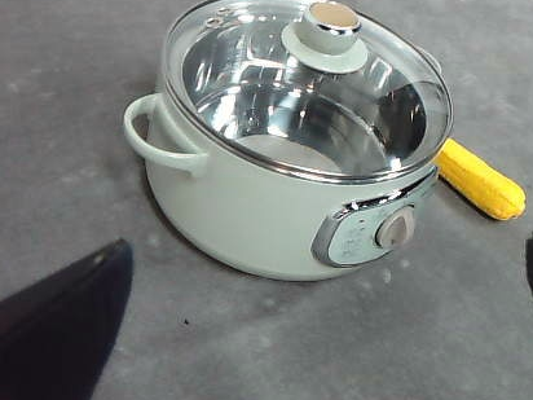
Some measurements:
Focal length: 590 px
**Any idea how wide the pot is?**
0.216 meters

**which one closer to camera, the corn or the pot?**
the pot

